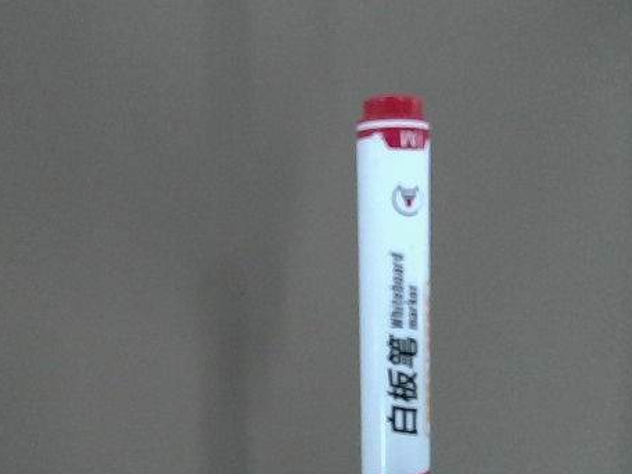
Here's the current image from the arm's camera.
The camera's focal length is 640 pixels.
1. How far away does the point at column 139, row 118 sit from the point where this was shot (centimeters)?
About 24.9 cm
2. How far is the point at column 139, row 118 to the point at column 111, row 171 (centimeters)?
About 2.2 cm
3. Would you say the point at column 401, row 211 sits under 29 cm away from the camera? True or false?
True
4. What distance is the point at column 10, row 194 from the camera at (centimeters)?
About 24.9 cm
5. How far is the point at column 42, row 153 from where the picture was taken (centimeters)?
About 24.9 cm
6. Is the point at column 162, row 229 more distant from the camera than 40 cm? True or false?
False
7. Taking depth into account, what's the distance between the point at column 401, row 211 and the point at column 162, row 229 (centimeters)?
About 14.1 cm
8. At what distance from the camera does the point at column 28, row 21 appear (centimeters)?
About 25.1 cm
